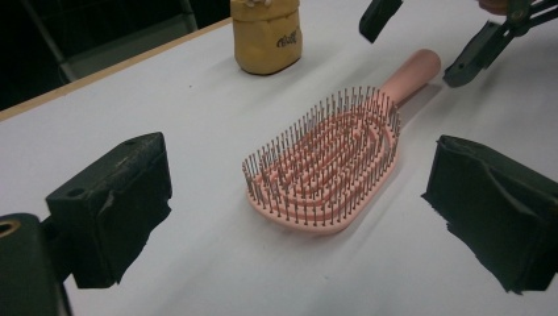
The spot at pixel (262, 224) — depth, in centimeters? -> 17.6 centimeters
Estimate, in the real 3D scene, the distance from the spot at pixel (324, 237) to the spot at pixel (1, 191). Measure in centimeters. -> 26.1 centimeters
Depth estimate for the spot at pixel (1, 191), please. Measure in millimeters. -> 232 millimeters
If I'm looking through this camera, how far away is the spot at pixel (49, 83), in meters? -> 1.377 meters
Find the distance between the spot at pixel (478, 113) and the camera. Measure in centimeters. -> 23.3 centimeters
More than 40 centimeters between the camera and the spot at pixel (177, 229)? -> Nope
